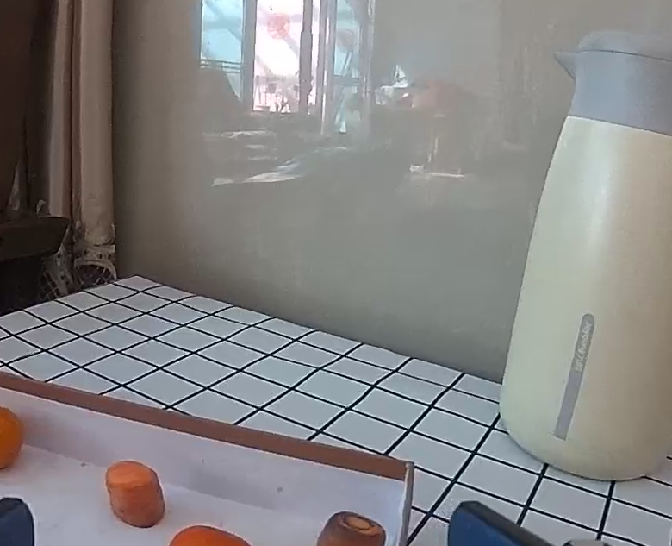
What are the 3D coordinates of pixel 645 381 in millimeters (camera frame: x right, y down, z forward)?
(189, 59, 353)

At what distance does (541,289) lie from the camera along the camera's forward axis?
1.274 feet

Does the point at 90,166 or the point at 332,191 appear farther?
the point at 90,166

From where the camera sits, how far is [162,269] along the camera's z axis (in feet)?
2.35

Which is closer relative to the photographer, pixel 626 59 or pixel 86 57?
pixel 626 59

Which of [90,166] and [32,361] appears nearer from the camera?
[32,361]

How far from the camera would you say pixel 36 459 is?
326mm

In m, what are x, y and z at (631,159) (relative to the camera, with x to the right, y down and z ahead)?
(0.170, -0.069, 0.340)

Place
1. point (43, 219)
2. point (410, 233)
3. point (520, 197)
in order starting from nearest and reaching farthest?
point (520, 197)
point (410, 233)
point (43, 219)

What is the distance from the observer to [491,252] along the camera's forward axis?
52.9 cm

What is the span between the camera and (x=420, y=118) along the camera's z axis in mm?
540

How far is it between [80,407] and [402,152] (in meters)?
0.35

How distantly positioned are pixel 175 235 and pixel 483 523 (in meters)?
0.62

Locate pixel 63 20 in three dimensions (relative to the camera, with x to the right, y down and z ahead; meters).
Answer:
(-0.296, -0.296, 0.646)

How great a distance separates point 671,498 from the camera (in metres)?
0.36

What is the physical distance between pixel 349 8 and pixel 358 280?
251 mm

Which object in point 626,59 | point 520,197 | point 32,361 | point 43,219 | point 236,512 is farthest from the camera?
point 43,219

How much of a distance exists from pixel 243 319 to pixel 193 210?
15.7 centimetres

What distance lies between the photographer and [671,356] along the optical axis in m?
0.35

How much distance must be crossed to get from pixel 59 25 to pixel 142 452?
54.1 cm

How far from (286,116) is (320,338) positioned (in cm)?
21.3

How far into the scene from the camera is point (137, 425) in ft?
1.05

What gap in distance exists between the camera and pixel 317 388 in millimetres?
469
